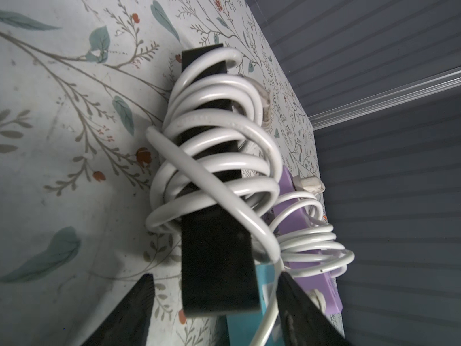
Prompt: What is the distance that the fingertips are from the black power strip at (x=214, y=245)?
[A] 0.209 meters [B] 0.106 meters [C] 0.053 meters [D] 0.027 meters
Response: [D]

